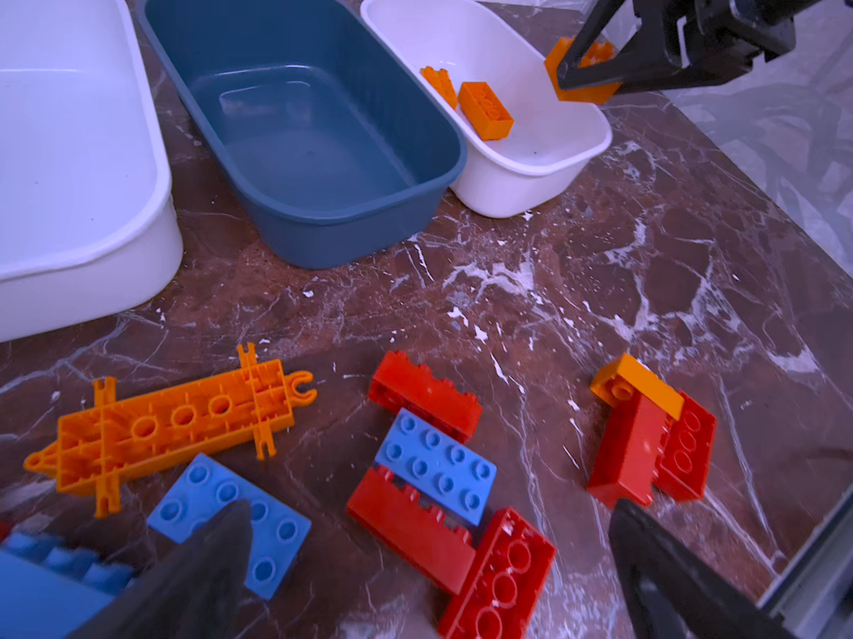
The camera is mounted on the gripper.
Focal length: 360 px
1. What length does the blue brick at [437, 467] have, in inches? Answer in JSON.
{"answer_in": 2.5}
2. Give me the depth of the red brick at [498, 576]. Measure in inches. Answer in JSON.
{"answer_in": 7.0}
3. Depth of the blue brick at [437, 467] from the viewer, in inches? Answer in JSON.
{"answer_in": 7.8}
